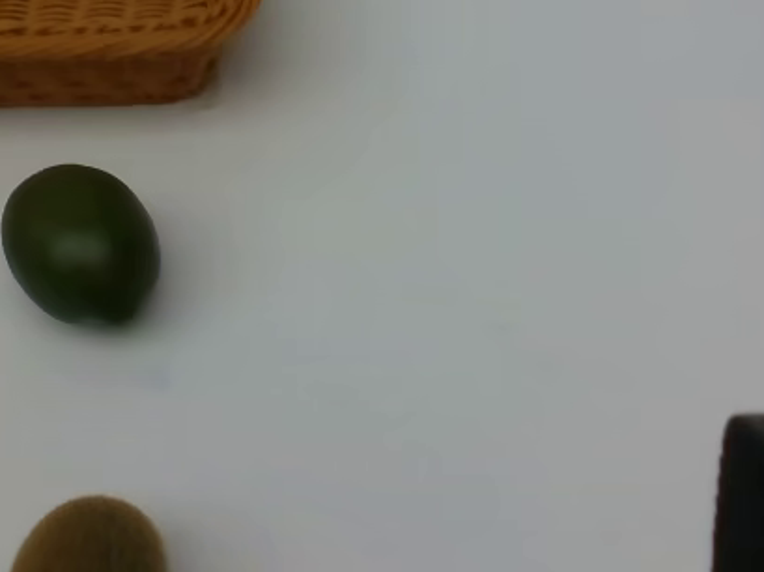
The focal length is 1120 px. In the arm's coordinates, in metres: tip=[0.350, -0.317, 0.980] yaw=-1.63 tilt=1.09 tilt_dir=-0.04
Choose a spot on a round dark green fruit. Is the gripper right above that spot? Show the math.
Round dark green fruit: at (79, 242)
Going straight down, the gripper lands: below the image
Error right in the image: about -0.089 m
Error up in the image: about 0.210 m
Image right, in the arm's axes = (cos(yaw), sin(yaw)) = (cos(-1.63), sin(-1.63)) = (-0.059, -0.998)
Image up, in the arm's axes = (-sin(yaw), cos(yaw)) = (0.998, -0.059)
Move = error right * image right + error up * image up = -0.089 * (-0.059, -0.998) + 0.210 * (0.998, -0.059) = (0.215, 0.076) m
Target = tip + move = (0.350, -0.317) + (0.215, 0.076) = (0.565, -0.241) m
Distance to move = sqrt(0.215^2 + 0.076^2) = 0.228 m
Lined up (within 0.02 m)? 0.228 >= 0.02, so no
